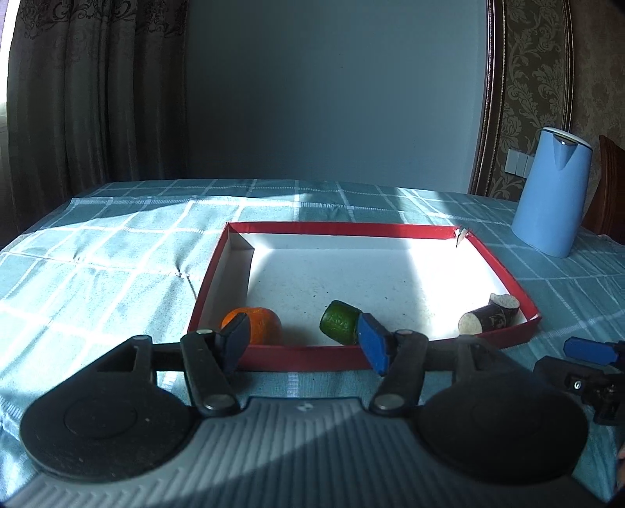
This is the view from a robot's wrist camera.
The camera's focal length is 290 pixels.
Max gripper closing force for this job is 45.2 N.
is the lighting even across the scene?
No, bright sunlit patches sit next to dark shadows.
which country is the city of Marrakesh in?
Morocco
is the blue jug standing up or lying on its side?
It's standing upright.
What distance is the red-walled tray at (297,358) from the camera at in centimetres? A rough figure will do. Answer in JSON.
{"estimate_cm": 19}
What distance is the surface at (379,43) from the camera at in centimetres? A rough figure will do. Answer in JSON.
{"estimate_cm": 89}
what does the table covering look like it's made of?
Woven fabric
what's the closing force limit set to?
The closing force limit is 45.2 N.
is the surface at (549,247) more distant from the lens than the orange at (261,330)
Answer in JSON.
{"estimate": true}
